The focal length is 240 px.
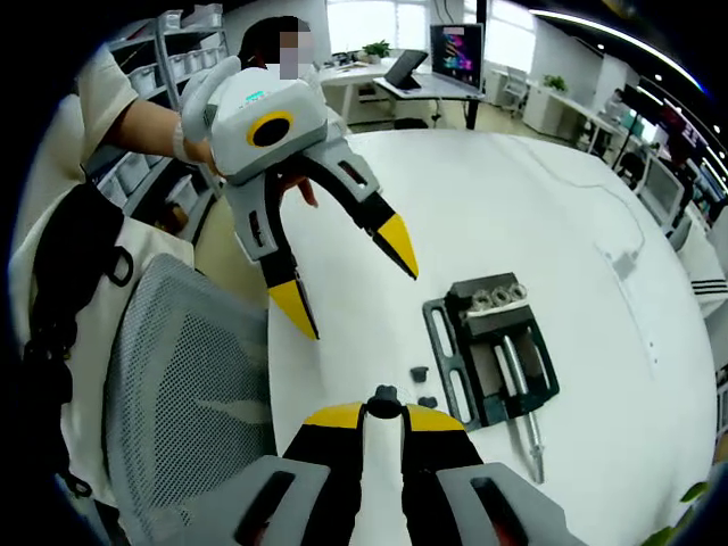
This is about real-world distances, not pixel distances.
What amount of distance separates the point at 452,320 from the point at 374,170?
334 mm

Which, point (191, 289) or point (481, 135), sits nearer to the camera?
point (191, 289)

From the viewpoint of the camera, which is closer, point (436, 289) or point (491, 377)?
point (491, 377)

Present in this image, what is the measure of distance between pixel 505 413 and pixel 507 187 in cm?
41.5

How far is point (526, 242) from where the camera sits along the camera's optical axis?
1.073 feet

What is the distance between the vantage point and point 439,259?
31.2cm

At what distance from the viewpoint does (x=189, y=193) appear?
133.1 centimetres

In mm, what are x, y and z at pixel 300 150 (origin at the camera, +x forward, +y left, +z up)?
(144, 55, 98)

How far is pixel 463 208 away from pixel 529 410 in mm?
313

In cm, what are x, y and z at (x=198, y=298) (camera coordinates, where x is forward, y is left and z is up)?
(20.4, 19.0, -0.9)

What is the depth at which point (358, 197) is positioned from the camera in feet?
0.516

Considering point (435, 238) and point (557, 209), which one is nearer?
point (435, 238)

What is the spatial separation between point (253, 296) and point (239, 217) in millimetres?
1185

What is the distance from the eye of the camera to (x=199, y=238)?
1458 millimetres

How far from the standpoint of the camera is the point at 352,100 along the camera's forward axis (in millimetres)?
2007

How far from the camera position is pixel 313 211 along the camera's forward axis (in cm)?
37.5

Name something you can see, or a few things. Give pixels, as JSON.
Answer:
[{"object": "mesh chair", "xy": [181, 375]}]

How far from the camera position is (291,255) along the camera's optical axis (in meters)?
0.161
